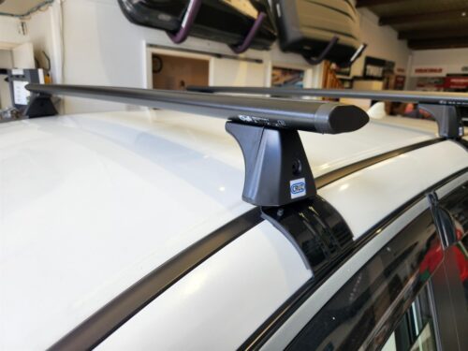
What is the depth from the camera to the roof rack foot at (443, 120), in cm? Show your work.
Edges: (420, 108), (459, 108)
True size across the line of sight ≈ 10.7 cm
Size in the image = 459 - 420 = 39 px
Focal length ≈ 310 px
Distance from the camera = focal length · true size / size in the image = 310 · 10.7 / 39 = 85.1 cm
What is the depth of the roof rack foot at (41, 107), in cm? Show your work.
Edges: (24, 113), (58, 113)
True size across the line of sight ≈ 12.2 cm
Size in the image = 58 - 24 = 34 px
Distance from the camera = focal length · true size / size in the image = 310 · 12.2 / 34 = 111.2 cm
